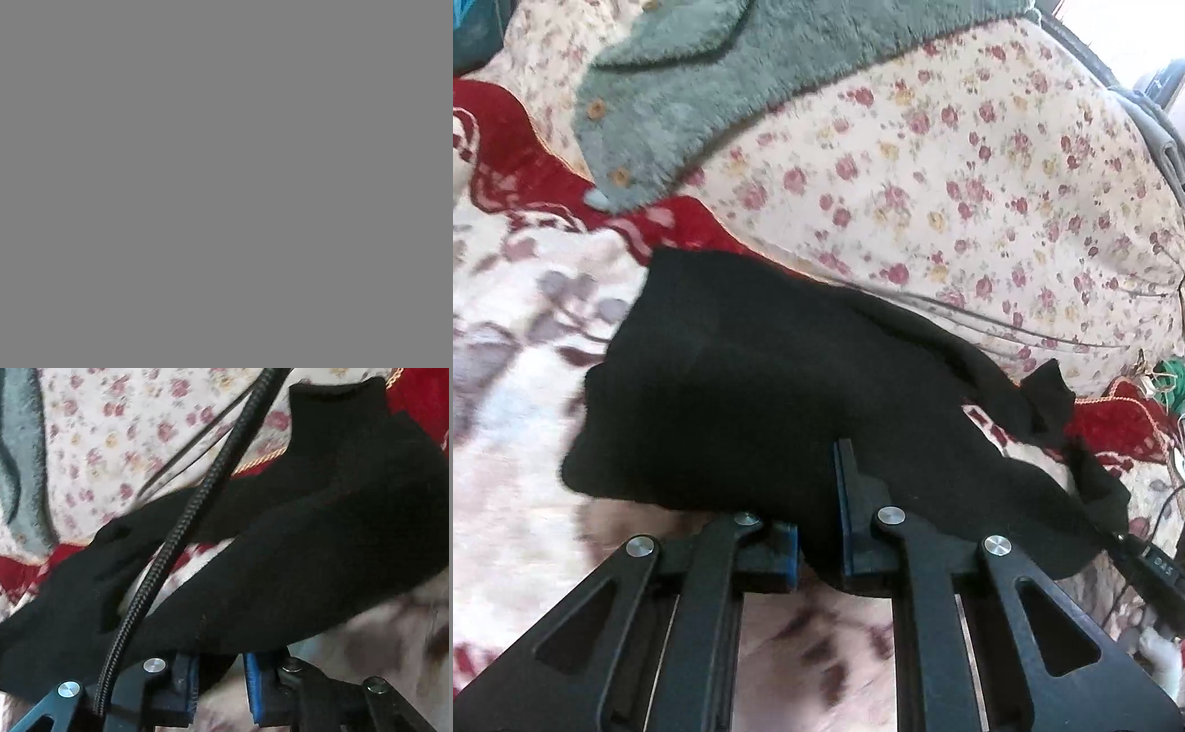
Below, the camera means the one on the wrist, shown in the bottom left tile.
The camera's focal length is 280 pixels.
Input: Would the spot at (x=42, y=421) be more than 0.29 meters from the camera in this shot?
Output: Yes.
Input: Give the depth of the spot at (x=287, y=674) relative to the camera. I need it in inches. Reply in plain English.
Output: The estimated depth of the spot at (x=287, y=674) from the camera is 3.2 inches.
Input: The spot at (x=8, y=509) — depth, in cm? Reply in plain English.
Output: The spot at (x=8, y=509) has a depth from the camera of 55.5 centimeters.
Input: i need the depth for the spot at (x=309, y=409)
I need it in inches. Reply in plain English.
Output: Looking through the camera, the spot at (x=309, y=409) is about 9.8 inches away.
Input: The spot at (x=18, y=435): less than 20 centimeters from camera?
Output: No.
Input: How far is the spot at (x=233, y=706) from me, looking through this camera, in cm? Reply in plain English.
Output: From the lens, the spot at (x=233, y=706) is about 13.2 centimeters away.
